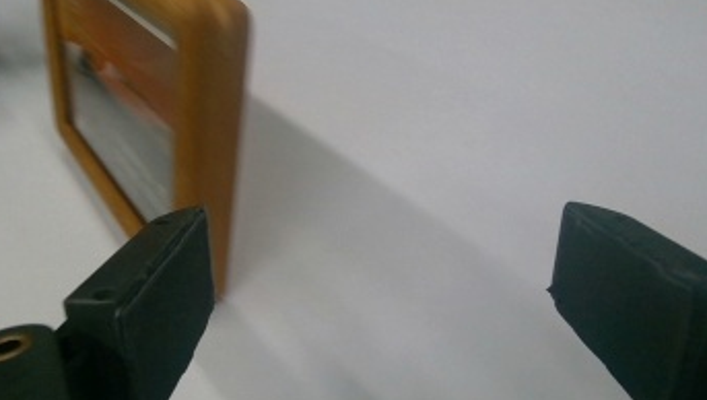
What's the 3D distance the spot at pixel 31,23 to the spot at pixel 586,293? about 477 mm
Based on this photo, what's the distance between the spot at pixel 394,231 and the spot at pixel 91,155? about 165 mm
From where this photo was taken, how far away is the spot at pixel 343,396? about 163 mm
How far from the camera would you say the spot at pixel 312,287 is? about 193 mm
